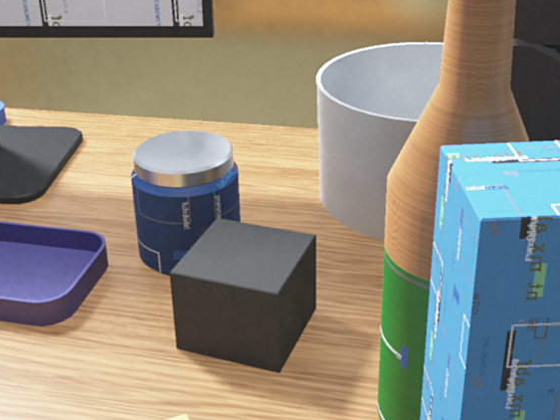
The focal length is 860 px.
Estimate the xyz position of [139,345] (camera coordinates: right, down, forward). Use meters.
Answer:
(-0.102, 0.098, 0.618)

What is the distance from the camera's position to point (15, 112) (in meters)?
1.016

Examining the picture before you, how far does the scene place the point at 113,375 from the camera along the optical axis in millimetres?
589

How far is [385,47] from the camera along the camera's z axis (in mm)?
842

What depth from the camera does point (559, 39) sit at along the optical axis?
0.515 metres

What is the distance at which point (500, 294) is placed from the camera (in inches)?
12.68

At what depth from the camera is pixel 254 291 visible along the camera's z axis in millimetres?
563

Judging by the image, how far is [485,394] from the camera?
1.132 ft

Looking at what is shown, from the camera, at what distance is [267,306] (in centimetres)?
56.5

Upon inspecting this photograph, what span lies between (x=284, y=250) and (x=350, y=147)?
153mm

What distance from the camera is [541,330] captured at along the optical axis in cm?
33.1

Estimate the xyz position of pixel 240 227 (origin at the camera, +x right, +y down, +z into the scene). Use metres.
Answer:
(-0.030, 0.013, 0.633)

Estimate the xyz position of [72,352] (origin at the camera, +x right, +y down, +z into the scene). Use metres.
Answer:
(-0.150, 0.103, 0.612)
